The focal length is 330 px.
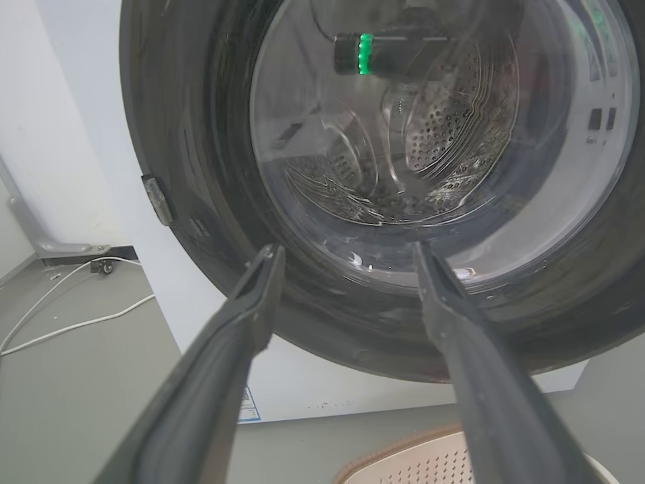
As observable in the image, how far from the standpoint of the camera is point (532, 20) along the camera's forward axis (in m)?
0.269

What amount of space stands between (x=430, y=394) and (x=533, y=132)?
414 millimetres

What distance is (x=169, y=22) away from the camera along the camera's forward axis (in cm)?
24.4

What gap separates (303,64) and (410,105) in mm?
120

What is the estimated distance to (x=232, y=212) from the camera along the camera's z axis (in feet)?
1.081

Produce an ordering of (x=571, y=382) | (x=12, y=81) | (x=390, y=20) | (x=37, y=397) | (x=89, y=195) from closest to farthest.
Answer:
(x=390, y=20)
(x=571, y=382)
(x=37, y=397)
(x=12, y=81)
(x=89, y=195)

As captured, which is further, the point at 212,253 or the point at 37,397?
the point at 37,397

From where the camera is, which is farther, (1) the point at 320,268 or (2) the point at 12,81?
(2) the point at 12,81

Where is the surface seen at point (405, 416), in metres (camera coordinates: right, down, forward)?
(0.138, 0.292, 0.546)

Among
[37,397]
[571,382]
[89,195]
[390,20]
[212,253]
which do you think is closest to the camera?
[390,20]

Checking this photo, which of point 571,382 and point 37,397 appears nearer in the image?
point 571,382

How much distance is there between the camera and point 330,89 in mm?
328

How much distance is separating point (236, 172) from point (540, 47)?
0.311m

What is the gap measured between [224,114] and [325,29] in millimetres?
119

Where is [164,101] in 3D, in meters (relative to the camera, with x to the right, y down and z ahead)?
(-0.127, -0.113, 0.273)

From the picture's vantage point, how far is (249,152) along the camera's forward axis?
0.320 meters

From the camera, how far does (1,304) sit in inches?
38.56

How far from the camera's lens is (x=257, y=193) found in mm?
336

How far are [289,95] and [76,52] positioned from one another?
0.175 meters

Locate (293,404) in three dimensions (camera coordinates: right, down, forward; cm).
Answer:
(-4.5, 25.3, 52.7)

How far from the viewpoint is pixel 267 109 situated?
0.313 metres

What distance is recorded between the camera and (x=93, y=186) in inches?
38.65

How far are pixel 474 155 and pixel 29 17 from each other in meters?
1.015
